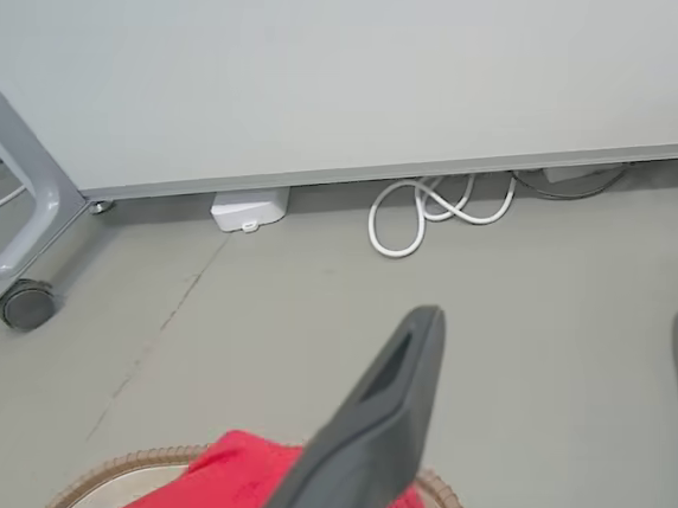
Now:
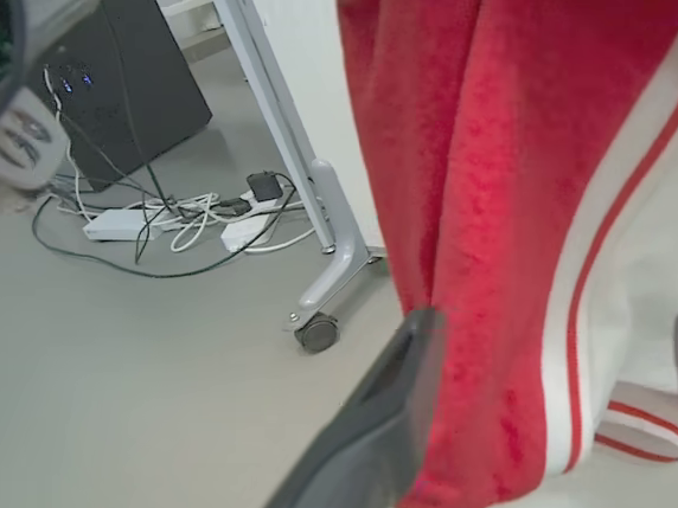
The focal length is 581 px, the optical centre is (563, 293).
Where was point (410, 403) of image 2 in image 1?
on the gripper
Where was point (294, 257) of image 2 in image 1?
[4, 220]
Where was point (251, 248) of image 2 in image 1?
out of view
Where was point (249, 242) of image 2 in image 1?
out of view
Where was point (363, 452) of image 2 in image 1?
on the gripper
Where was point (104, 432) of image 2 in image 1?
out of view
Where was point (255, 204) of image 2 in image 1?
out of view
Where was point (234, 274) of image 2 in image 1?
out of view
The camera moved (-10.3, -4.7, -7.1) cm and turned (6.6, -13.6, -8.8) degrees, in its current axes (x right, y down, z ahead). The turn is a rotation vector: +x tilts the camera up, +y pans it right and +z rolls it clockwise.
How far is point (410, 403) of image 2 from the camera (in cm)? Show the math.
Match in image 1: it moves with the camera, so can't triangulate
Depth by eye: about 8.5 cm
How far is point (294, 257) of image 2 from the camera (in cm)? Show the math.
Match in image 1: (4, 220)
Lens distortion: too large to triangulate
Depth by eye: about 115.0 cm
